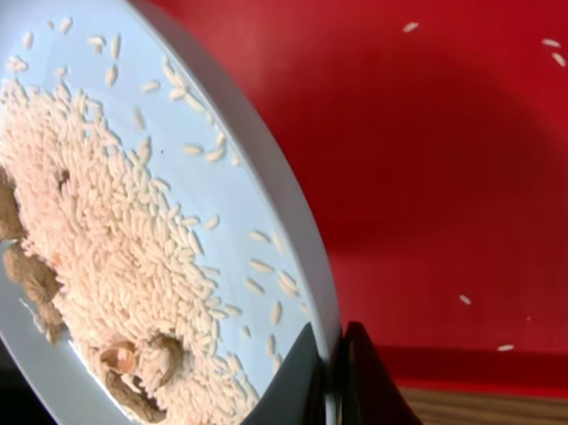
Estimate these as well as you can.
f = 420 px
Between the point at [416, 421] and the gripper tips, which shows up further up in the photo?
The gripper tips
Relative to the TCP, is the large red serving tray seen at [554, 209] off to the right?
Yep
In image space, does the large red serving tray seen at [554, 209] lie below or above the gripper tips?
Above
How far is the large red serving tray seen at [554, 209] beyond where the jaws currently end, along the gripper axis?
About 9.9cm
